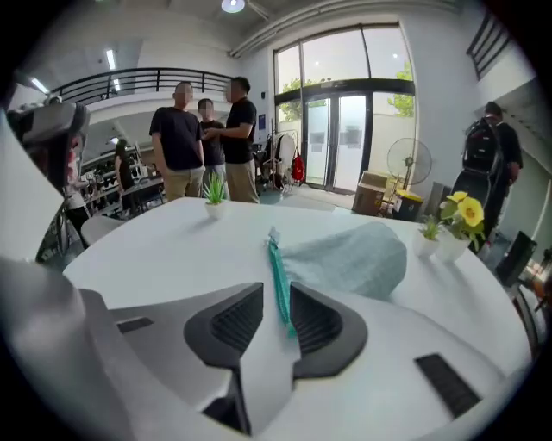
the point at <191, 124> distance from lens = 79.6 cm
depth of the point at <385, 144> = 192.8 cm
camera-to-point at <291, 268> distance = 18.8 cm
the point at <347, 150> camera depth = 253.8 cm
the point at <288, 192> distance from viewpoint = 322.3 cm
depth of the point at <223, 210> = 36.3 cm
